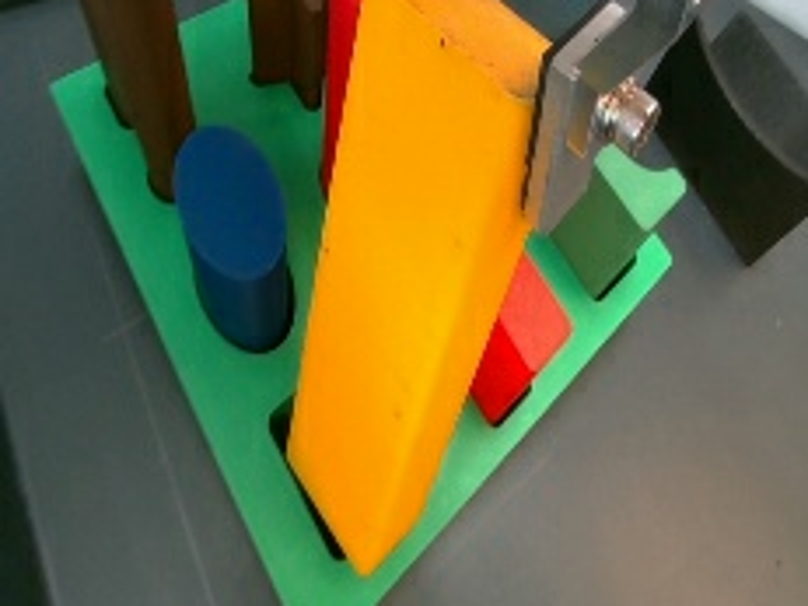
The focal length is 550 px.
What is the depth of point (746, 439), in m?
0.33
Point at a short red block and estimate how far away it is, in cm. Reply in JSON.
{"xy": [529, 327], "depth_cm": 21.9}
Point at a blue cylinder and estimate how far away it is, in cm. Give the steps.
Position in the image: (232, 208)
Endpoints: (191, 249), (286, 227)
Size in pixels = √((286 − 191)² + (249 − 227)²) = 98 px
True size ≈ 3.4 cm
Depth = focal length × true size ÷ size in pixels = 550 × 3.4 ÷ 98 = 19.1 cm
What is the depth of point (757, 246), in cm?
36.7
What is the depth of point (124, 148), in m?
0.27
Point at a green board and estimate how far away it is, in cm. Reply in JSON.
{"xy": [236, 394], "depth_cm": 23.5}
